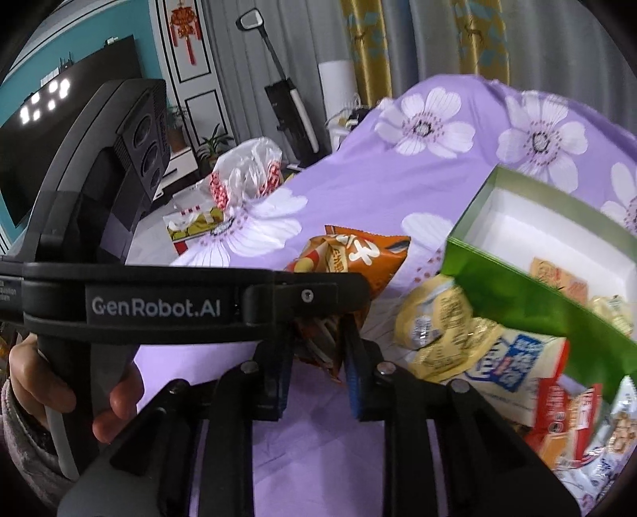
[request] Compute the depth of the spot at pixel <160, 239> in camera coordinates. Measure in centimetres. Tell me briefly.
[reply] The spot at pixel <160, 239> is at a depth of 135.3 cm.
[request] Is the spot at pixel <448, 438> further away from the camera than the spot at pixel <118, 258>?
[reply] No.
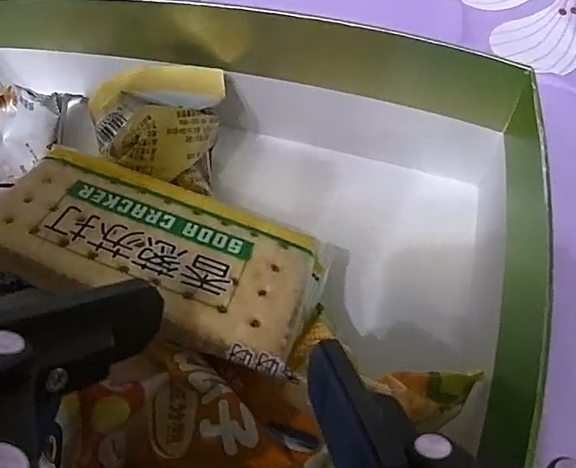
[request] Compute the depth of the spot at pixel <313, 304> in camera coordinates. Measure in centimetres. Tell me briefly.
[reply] The spot at pixel <313, 304> is at a depth of 16.2 cm.
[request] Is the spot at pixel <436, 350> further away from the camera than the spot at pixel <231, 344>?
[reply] Yes.
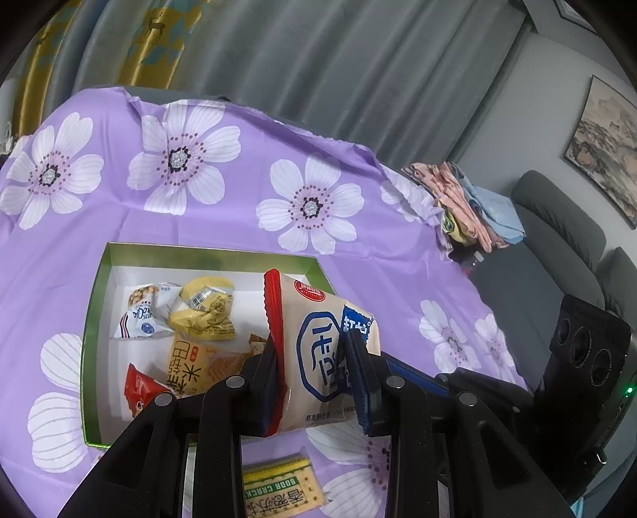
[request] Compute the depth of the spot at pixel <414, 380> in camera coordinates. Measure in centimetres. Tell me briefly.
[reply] The spot at pixel <414, 380> is at a depth of 11.3 cm.
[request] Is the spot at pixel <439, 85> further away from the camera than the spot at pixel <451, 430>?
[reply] Yes.
